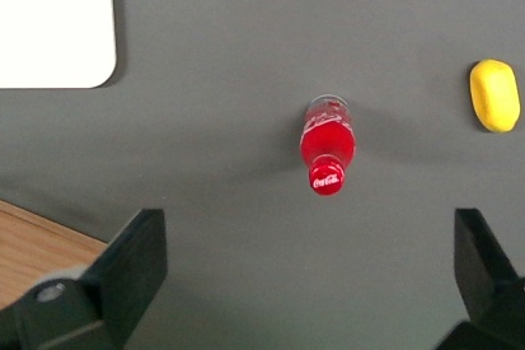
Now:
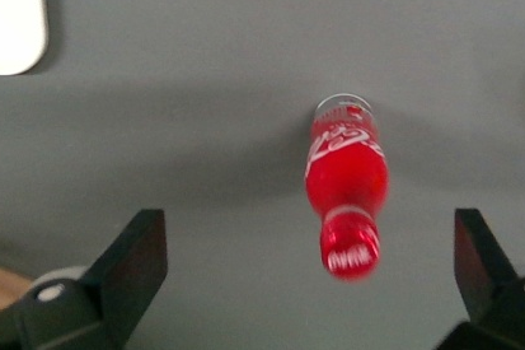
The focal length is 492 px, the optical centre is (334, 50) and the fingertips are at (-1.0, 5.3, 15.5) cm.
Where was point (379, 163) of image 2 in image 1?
[348, 134]
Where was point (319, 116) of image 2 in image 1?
[310, 109]
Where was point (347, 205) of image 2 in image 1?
[325, 154]
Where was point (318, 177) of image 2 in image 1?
[307, 142]
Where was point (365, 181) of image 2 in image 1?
[338, 143]
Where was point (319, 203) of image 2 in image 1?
[308, 156]
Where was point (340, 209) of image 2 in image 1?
[320, 155]
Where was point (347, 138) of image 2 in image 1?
[327, 118]
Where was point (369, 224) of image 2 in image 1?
[338, 163]
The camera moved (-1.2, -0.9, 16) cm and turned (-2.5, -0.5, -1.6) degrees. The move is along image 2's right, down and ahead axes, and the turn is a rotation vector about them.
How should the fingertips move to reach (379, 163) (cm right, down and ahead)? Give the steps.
Same point in image 1: (348, 134)
Lens distortion: small
Without the rotation = (348, 134) rotated by (2.5, 0.5, 1.6) degrees = (350, 112)
Shift in y = 112 − 163 = -51 px
Pixels from centre = 112 − 50 = 62 px
Depth = (focal length × move down − pixels from centre × move ahead) / shift = (492 × (-0.9) − 62 × 16) / (-51) = (-442.8 − 992) / (-51) = -1434.8 / (-51) = 28.1 cm
Right of the camera = (x − centre x) × depth / focal length = (379 − 334) × 28.1 / 492 = 2.6 cm
Down from the camera = (y − centre y) × depth / focal length = (163 − 50) × 28.1 / 492 = 6.5 cm
Offset = (right, down, depth) − fingertips = (2.6, 6.5, 28.1) − (-1.0, 5.3, 15.5) = (3.6, 1.2, 12.6) cm
If I closed now, would that point be between the fingertips? no
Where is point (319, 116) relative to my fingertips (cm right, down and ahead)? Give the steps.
Same point in image 1: (310, 109)
Lens distortion: small
Without the rotation = (310, 109) rotated by (2.5, 0.5, 1.6) degrees = (313, 87)
Shift in y = 87 − 116 = -29 px
Pixels from centre = 87 − 50 = 37 px
Depth = (focal length × move down − pixels from centre × move ahead) / shift = (492 × (-0.9) − 37 × 16) / (-29) = (-442.8 − 592) / (-29) = -1034.8 / (-29) = 35.7 cm
Right of the camera = (x − centre x) × depth / focal length = (319 − 334) × 35.7 / 492 = -1.1 cm
Down from the camera = (y − centre y) × depth / focal length = (116 − 50) × 35.7 / 492 = 4.8 cm
Offset = (right, down, depth) − fingertips = (-1.1, 4.8, 35.7) − (-1.0, 5.3, 15.5) = (-0.1, -0.5, 20.2) cm
If I closed now, would that point be between the fingertips? no
